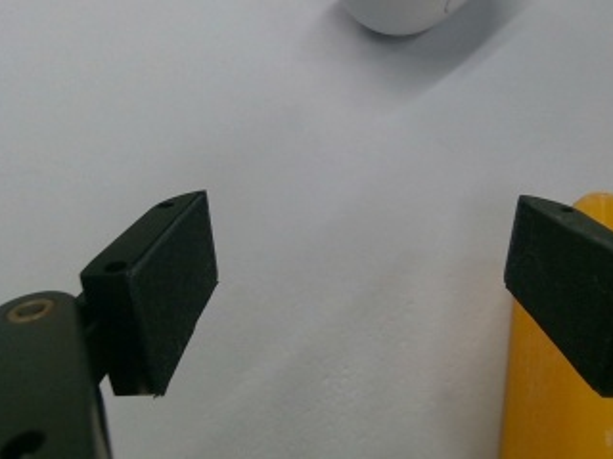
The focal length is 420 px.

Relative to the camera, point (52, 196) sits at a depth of 223 mm.
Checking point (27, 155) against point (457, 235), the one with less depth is point (457, 235).
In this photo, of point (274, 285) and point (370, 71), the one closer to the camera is point (274, 285).
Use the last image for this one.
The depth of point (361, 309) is 187 mm.
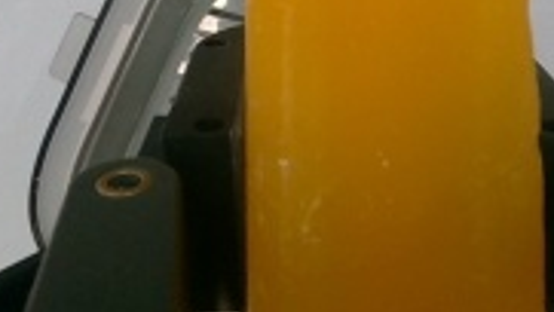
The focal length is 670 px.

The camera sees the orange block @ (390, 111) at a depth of 74 mm.
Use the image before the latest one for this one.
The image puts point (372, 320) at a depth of 184 mm.
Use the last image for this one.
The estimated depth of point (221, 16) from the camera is 224 mm.
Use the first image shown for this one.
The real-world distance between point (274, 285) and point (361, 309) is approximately 41 mm.
